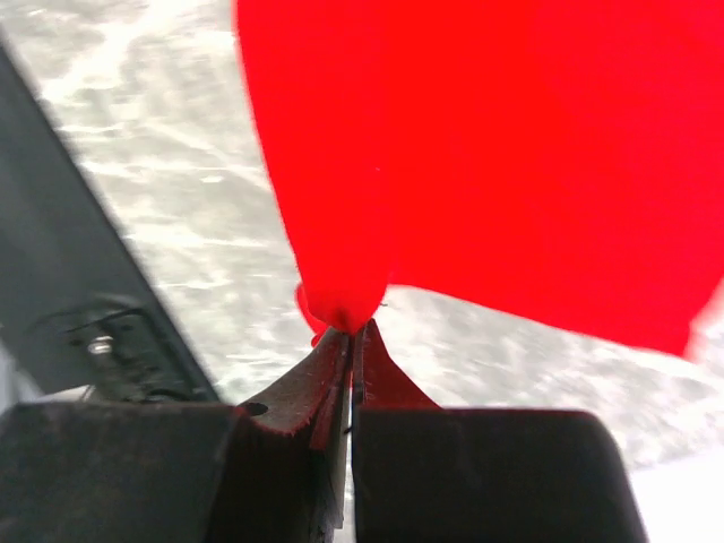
Q: Of the spot at pixel column 672, row 344 and the spot at pixel column 19, row 209, which sits deeper in the scene?
A: The spot at pixel column 672, row 344 is further.
Q: What's the depth of the spot at pixel column 568, row 88 in this frame, in cm?
A: It's 26.9 centimeters away.
Q: Let me know the depth of the spot at pixel column 425, row 266. [cm]
A: Around 32.4 centimeters.
